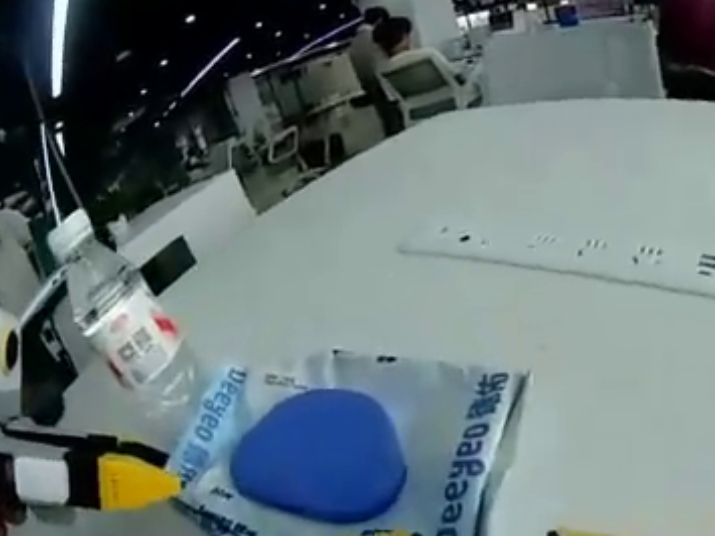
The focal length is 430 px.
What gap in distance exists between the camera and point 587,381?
0.193 metres

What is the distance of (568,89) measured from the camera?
96.9cm

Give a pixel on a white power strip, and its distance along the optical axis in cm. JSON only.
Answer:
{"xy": [591, 256], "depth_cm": 28.7}

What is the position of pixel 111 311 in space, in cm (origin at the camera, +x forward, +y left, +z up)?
(23.6, 15.7, -1.8)

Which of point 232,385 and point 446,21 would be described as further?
point 446,21

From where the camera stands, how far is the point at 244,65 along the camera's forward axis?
5.082 meters

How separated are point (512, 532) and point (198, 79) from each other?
593.4 centimetres

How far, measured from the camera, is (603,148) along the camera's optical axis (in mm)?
490

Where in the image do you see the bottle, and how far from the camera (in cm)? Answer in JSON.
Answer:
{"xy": [127, 333], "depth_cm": 23.8}

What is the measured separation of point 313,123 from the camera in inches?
176.64

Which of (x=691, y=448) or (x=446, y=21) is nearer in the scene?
(x=691, y=448)

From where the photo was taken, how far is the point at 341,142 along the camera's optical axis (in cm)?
440.1

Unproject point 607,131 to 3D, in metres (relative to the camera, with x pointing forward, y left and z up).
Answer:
(0.548, -0.361, 0.226)

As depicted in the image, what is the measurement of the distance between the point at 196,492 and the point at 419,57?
8.657 feet

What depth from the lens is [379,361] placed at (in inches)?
9.70

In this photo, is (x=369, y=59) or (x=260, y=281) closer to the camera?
(x=260, y=281)

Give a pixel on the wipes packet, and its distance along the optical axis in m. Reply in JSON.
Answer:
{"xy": [349, 448], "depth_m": 0.197}

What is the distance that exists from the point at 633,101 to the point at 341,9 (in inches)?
203.42

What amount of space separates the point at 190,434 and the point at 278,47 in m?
5.753

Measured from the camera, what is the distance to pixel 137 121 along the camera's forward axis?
461.0cm
